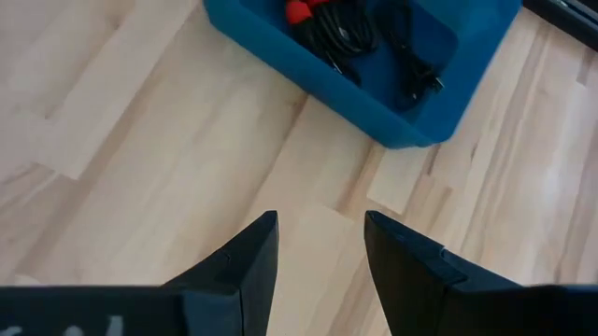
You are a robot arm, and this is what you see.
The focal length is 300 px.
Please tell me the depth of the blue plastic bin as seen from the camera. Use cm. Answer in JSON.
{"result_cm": 34.4}
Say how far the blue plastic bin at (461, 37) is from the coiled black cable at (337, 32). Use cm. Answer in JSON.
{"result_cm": 16.3}
